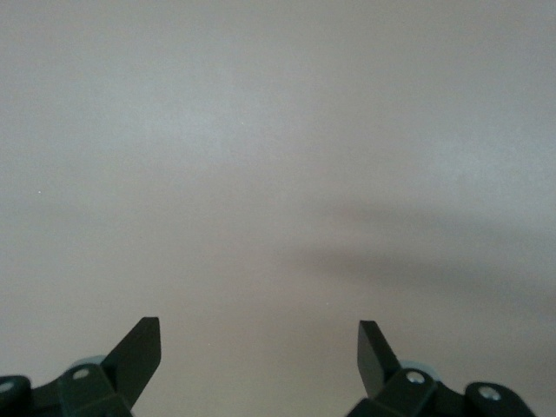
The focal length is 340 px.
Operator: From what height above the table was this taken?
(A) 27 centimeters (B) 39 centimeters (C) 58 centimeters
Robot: C
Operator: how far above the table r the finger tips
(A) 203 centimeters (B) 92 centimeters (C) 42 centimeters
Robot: C
